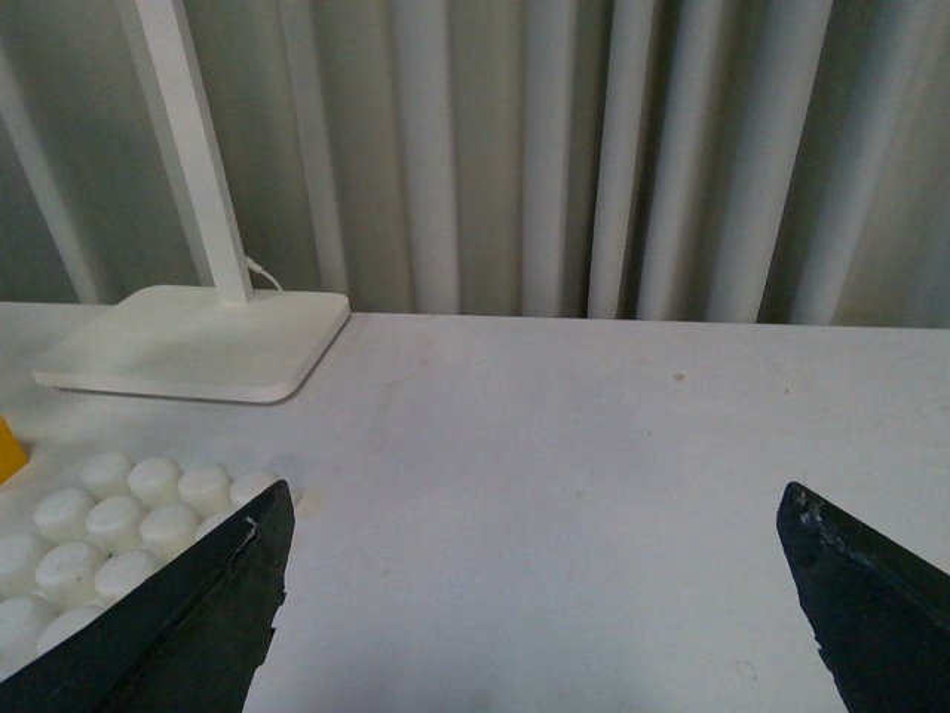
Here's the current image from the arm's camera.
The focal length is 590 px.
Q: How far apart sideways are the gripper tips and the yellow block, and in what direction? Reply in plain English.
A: Measured sideways from the fingers, the position of the yellow block is 29.4 cm left.
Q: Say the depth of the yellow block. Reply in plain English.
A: The yellow block is at a depth of 35.9 cm.
